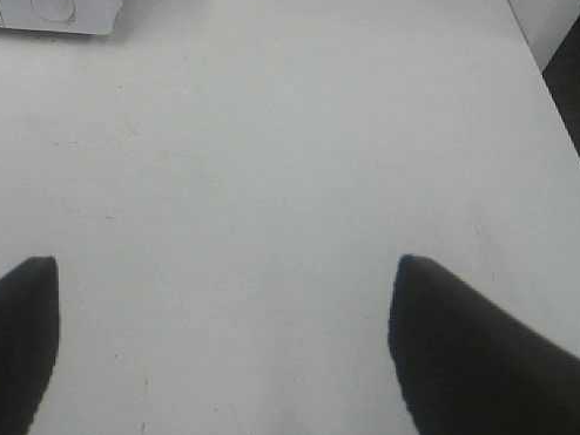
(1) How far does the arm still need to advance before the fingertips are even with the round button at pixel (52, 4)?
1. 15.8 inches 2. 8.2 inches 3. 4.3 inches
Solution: 1
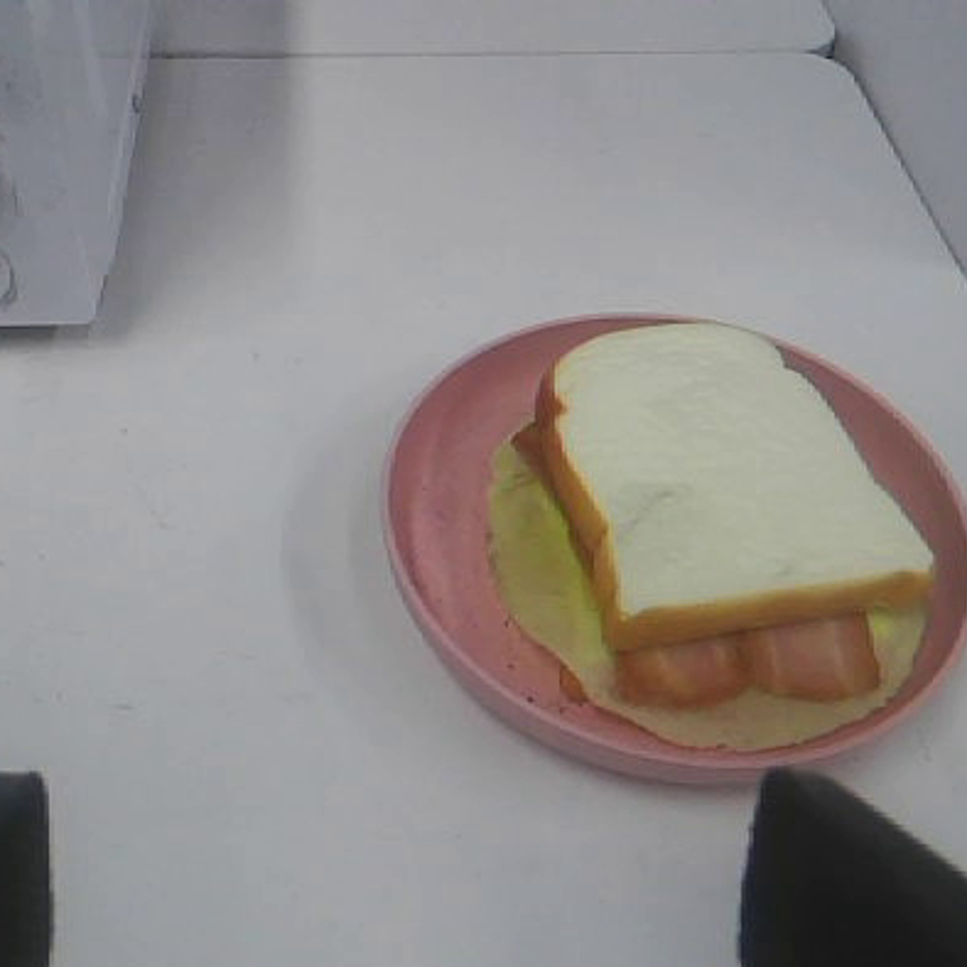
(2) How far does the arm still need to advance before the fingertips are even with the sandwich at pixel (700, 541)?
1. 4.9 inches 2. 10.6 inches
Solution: 2
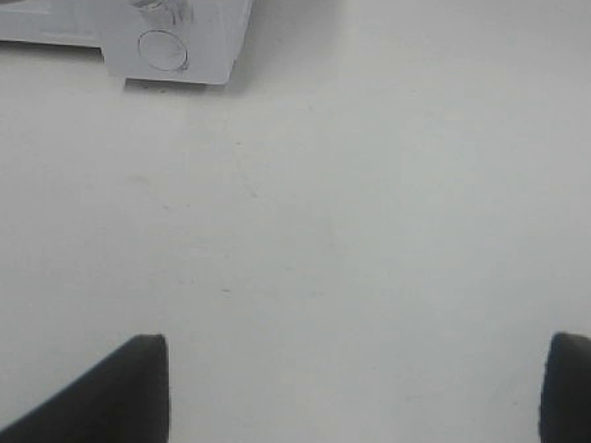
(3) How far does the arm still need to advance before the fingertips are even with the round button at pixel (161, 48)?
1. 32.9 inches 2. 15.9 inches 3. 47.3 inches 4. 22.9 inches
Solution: 2
